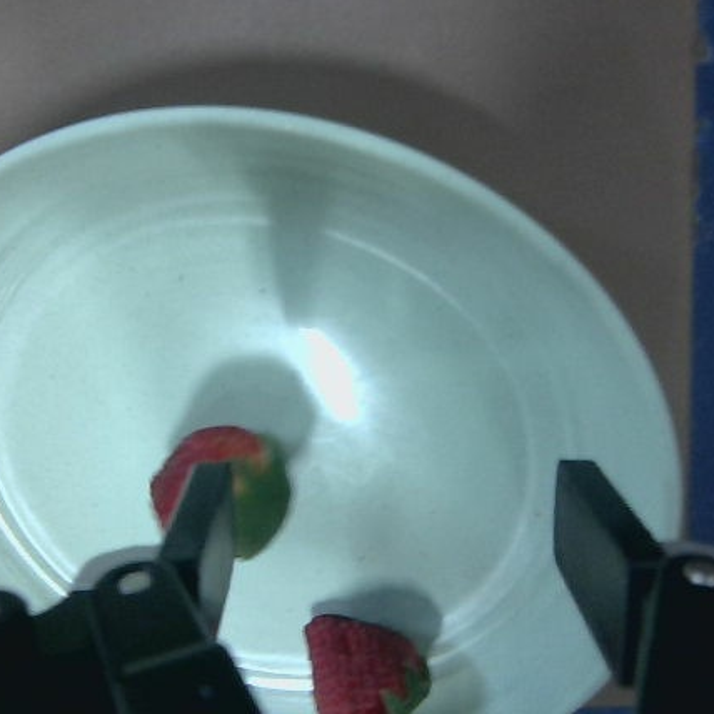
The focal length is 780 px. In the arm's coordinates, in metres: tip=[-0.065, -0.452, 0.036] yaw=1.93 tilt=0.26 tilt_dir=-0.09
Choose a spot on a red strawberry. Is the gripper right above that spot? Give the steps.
Red strawberry: pixel (367, 668)
Going straight down, the gripper lands at: (404, 408)
Error right in the image ≈ -0.007 m
Error up in the image ≈ -0.071 m
Image right, in the arm's axes = (cos(yaw), sin(yaw)) = (cos(1.93), sin(1.93)) = (-0.352, 0.936)
Image up, in the arm's axes = (-sin(yaw), cos(yaw)) = (-0.936, -0.352)
Move = error right * image right + error up * image up = -0.007 * (-0.352, 0.936) + (-0.071) * (-0.936, -0.352) = (0.069, 0.018) m
Target = tip + move = (-0.065, -0.452) + (0.069, 0.018) = (0.004, -0.434) m
Length of the move = sqrt(0.069^2 + 0.018^2) = 0.071 m
Lined up (within 0.02 m)? 0.071 >= 0.02, so no
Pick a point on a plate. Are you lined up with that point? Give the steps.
Plate: pixel (149, 276)
Going straight down, the gripper lands at: (404, 408)
Error right in the image ≈ -0.059 m
Error up in the image ≈ 0.035 m
Image right, in the arm's axes = (cos(yaw), sin(yaw)) = (cos(1.93), sin(1.93)) = (-0.352, 0.936)
Image up, in the arm's axes = (-sin(yaw), cos(yaw)) = (-0.936, -0.352)
Move = error right * image right + error up * image up = -0.059 * (-0.352, 0.936) + 0.035 * (-0.936, -0.352) = (-0.012, -0.068) m
Target = tip + move = (-0.065, -0.452) + (-0.012, -0.068) = (-0.077, -0.520) m
Length of the move = sqrt((-0.012)^2 + (-0.068)^2) = 0.069 m
Lined up (within 0.02 m)? 0.069 >= 0.02, so no
